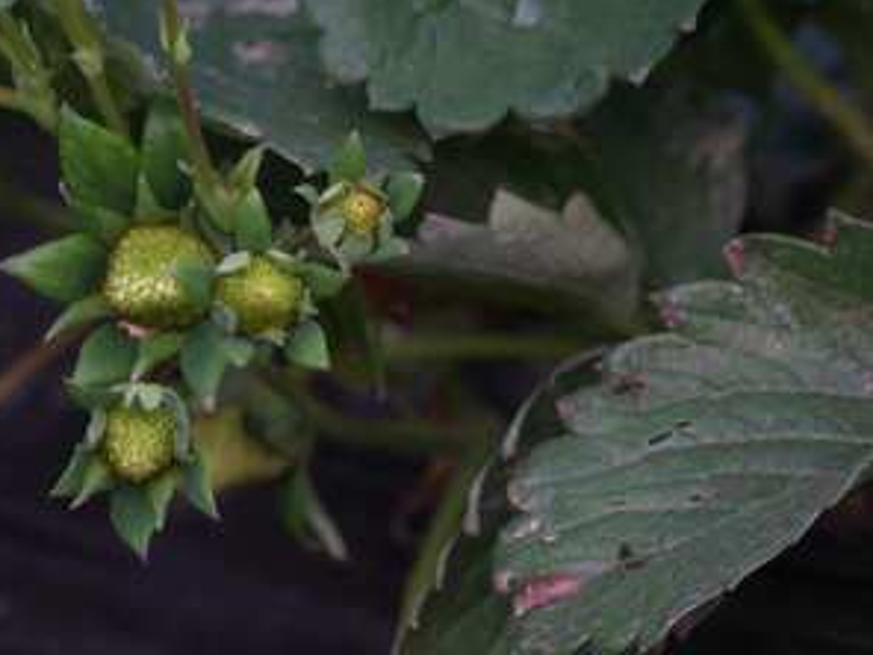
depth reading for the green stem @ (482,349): 464 mm
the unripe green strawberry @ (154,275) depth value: 379 mm
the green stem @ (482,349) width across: 3 mm
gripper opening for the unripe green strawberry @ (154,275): 11 mm
